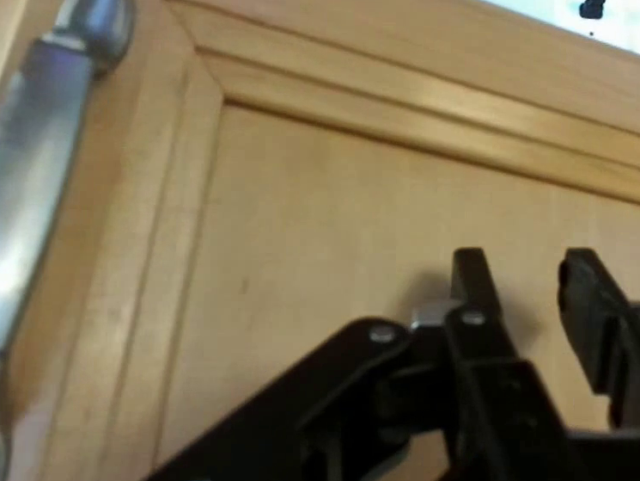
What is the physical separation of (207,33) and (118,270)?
6.8cm

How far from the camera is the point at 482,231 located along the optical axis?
197 mm

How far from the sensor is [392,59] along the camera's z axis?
0.597 ft

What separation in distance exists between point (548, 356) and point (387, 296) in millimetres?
56

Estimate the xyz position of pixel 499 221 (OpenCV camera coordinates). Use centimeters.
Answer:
(5.9, -0.6, 20.0)

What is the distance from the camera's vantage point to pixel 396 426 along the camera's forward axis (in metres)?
0.120

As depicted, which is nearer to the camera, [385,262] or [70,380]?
[70,380]

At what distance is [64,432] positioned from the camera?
13.9 cm

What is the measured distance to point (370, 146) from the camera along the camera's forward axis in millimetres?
195

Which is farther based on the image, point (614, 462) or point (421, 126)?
point (421, 126)

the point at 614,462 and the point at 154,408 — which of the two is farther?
the point at 154,408

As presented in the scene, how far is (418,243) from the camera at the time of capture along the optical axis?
0.190 m

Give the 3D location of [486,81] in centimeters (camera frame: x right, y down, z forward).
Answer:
(5.1, -4.9, 18.8)

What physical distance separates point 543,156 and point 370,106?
0.203 feet

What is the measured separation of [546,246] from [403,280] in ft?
0.179

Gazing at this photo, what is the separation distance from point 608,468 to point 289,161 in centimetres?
12.6

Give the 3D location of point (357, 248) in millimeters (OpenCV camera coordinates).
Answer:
(11, 2, 184)

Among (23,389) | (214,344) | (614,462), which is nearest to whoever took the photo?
(614,462)

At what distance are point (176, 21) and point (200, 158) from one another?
0.037 m

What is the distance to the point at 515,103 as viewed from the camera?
0.191 metres

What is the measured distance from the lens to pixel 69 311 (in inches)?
5.70

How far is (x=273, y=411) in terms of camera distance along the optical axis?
10.0 centimetres

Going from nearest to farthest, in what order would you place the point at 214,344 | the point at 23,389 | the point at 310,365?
1. the point at 310,365
2. the point at 23,389
3. the point at 214,344
